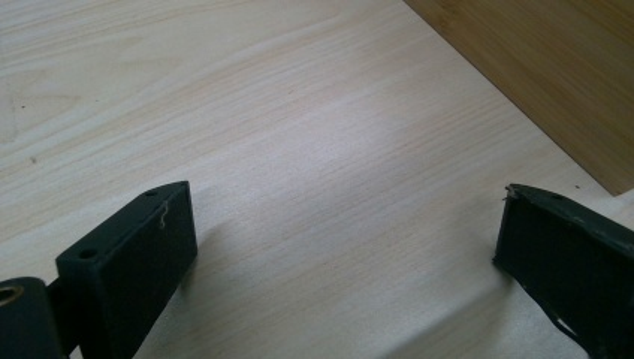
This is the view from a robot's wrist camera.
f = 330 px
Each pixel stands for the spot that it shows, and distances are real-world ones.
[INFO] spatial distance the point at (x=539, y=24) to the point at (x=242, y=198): 0.108 m
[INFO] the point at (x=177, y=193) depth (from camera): 0.078 m
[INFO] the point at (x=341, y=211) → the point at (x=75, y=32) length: 0.142 m
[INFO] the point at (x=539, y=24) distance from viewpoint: 0.101 m
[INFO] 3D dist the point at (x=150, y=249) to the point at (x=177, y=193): 0.015 m
